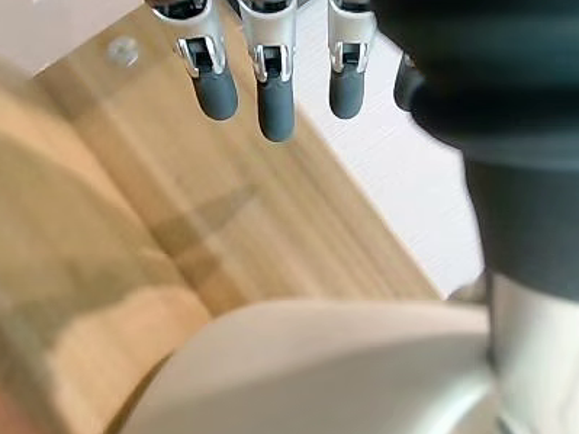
[request] Find the depth of the spot at <241, 428>.
a) 24 millimeters
b) 42 millimeters
c) 123 millimeters
d) 72 millimeters
[reply] d) 72 millimeters
[request] how far between the spot at <216, 398> and the spot at <430, 383>
a) 74 millimeters
b) 53 millimeters
c) 38 millimeters
d) 27 millimeters
[reply] c) 38 millimeters
[request] camera to the spot at <112, 299> distance pls
a) 89 millimeters
b) 181 millimeters
[reply] a) 89 millimeters
[request] For this image, determine the depth of the spot at <430, 383>.
a) 76 millimeters
b) 36 millimeters
c) 159 millimeters
[reply] a) 76 millimeters
[request] Give me the range from the camera to the spot at <42, 366>.
a) 105 millimeters
b) 63 millimeters
[reply] b) 63 millimeters
